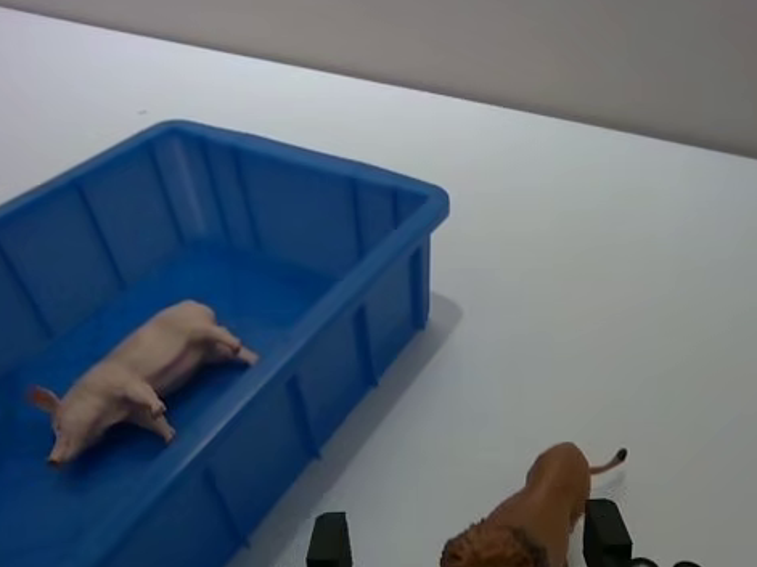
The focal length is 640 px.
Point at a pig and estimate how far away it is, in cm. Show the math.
Location: (164, 352)
Endpoints: (55, 442), (233, 336)
Span in the image = √((233 - 55)² + (442 - 336)²) = 207 px
Physical span ≈ 8.3 cm
Distance from the camera = focal length × physical span / span in the image = 640 × 8.3 / 207 = 25.7 cm
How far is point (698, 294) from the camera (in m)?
0.353
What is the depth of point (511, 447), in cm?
27.7
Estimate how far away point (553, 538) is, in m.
0.187
